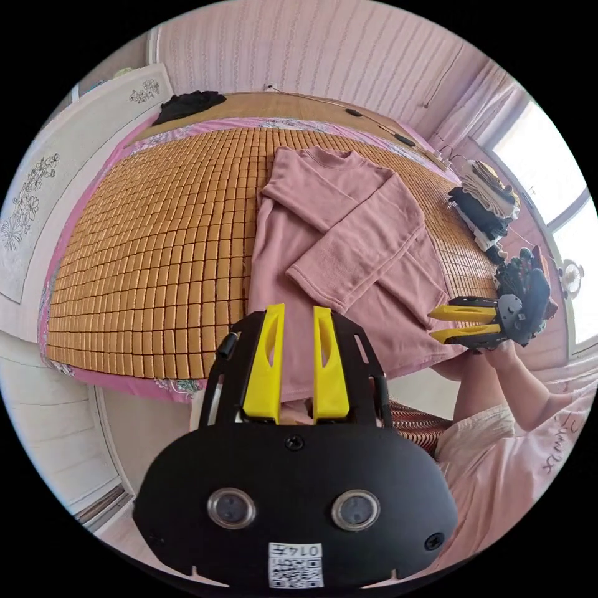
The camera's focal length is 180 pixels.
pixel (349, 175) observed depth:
17.6 inches
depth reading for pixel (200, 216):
12.8 inches
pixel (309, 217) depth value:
13.2 inches
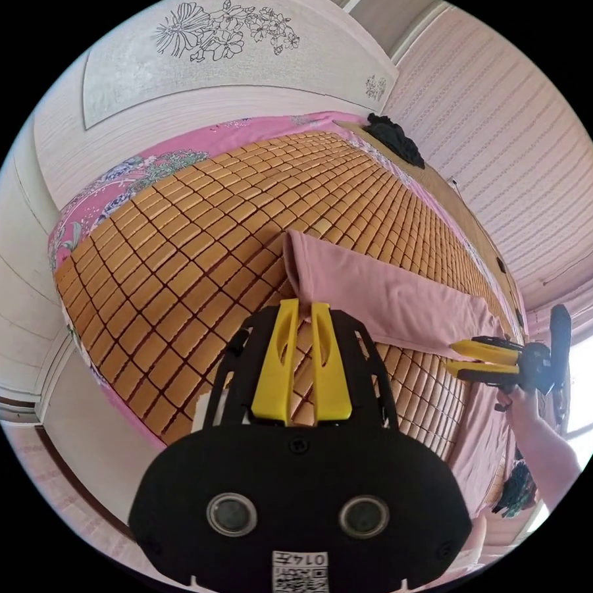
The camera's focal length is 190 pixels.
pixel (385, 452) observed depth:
1.6 inches
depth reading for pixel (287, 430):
1.9 inches
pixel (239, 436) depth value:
1.8 inches
